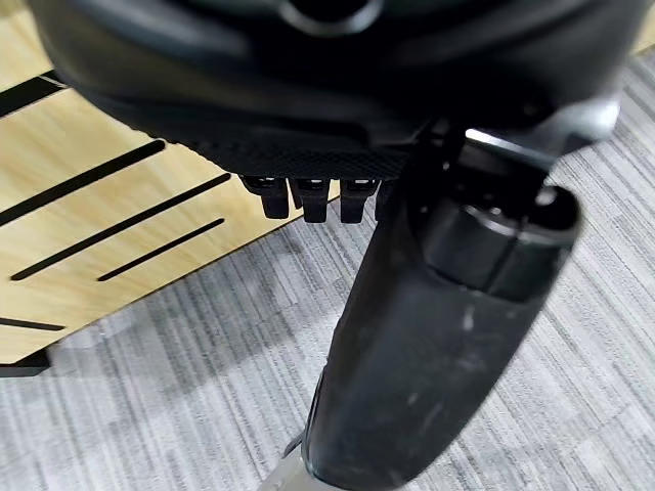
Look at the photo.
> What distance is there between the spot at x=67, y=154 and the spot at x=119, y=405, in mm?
509 mm
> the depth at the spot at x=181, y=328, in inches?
24 in
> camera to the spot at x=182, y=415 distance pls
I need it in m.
0.57 m
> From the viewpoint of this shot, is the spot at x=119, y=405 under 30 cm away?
No
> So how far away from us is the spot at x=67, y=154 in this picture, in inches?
10 in
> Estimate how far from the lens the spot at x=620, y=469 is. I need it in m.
0.54 m
